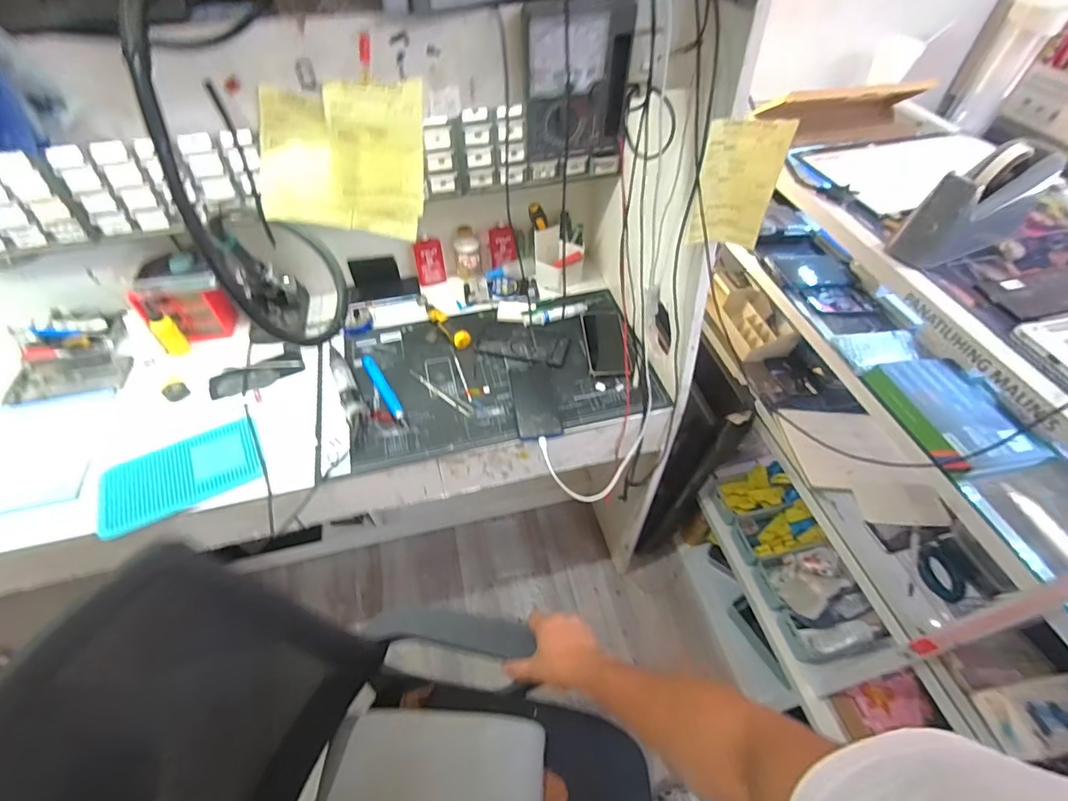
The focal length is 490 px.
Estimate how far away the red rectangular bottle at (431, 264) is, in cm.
102.3
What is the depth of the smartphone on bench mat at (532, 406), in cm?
85.7
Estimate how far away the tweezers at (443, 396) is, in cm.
86.9
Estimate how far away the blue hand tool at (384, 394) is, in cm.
86.7
